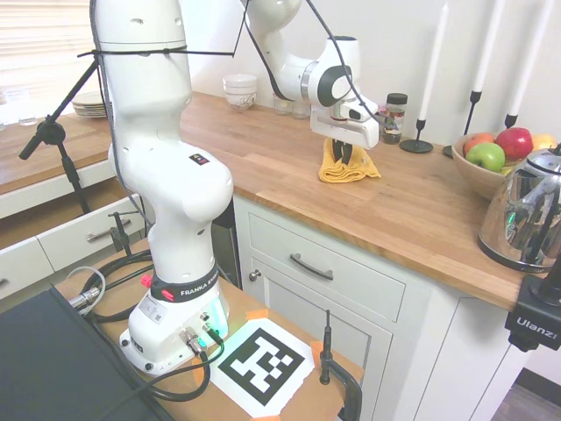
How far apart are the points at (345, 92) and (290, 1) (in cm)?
25.1
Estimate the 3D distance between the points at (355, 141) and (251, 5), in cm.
42.4
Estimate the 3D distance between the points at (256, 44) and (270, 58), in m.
0.04
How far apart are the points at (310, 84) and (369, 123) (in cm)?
18.5
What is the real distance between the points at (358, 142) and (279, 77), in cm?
25.5
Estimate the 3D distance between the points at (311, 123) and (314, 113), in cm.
3.3
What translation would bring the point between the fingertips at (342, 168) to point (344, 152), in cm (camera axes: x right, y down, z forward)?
-0.5, -3.9, -5.3
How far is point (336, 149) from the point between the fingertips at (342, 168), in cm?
6.6
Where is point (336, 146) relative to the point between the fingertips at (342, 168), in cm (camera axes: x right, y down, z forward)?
-2.5, -5.7, -4.4
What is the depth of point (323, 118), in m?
0.92
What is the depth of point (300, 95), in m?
0.76
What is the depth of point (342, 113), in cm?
83.0
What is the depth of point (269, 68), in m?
0.77
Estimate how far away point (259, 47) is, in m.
0.71
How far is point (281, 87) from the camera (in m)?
0.79
